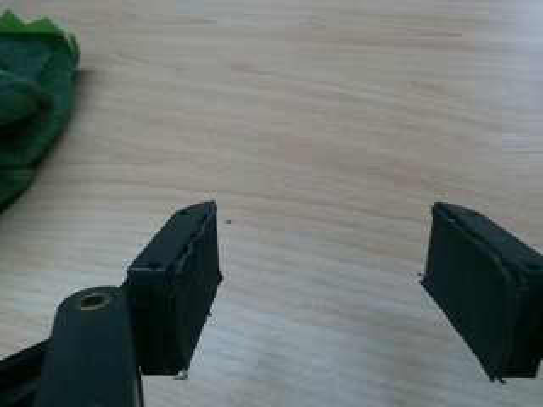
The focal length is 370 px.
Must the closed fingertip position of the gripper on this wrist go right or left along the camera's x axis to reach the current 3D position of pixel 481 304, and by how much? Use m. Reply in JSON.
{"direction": "right", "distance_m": 0.029}

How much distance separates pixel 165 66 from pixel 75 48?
0.055 m

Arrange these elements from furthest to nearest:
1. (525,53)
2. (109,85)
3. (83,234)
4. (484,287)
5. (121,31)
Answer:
(121,31) → (109,85) → (525,53) → (83,234) → (484,287)

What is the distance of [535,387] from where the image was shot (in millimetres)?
95

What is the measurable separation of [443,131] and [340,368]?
12.8 centimetres

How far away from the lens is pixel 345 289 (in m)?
0.141

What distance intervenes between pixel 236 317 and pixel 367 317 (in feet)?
0.159

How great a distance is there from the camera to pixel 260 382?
0.411ft

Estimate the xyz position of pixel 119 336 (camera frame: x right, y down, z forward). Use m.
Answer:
(-0.023, 0.020, 0.057)

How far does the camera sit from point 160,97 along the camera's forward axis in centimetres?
23.3

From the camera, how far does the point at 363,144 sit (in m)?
0.185

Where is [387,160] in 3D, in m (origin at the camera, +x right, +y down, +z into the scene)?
(0.057, -0.021, 0.177)

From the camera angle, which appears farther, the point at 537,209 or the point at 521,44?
the point at 521,44

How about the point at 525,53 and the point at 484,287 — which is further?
the point at 525,53

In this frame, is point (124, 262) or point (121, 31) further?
point (121, 31)

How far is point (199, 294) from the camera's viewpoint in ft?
0.275

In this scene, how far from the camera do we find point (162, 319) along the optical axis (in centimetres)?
7.0

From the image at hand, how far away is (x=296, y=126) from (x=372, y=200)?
63 millimetres

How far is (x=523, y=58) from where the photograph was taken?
8.27 inches

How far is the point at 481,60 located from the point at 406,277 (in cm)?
15.5

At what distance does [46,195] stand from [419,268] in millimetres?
183

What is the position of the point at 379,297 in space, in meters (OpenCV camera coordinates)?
(0.041, 0.035, 0.137)

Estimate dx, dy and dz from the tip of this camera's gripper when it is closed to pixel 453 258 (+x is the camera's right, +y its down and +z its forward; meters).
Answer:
(0.028, 0.007, -0.027)

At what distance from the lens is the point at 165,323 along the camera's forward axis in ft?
0.230

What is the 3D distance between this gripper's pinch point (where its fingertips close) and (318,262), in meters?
0.042

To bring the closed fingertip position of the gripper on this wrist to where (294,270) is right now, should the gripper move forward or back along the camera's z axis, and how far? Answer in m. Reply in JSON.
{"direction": "forward", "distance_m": 0.037}

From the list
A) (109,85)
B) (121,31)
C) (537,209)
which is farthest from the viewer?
(121,31)
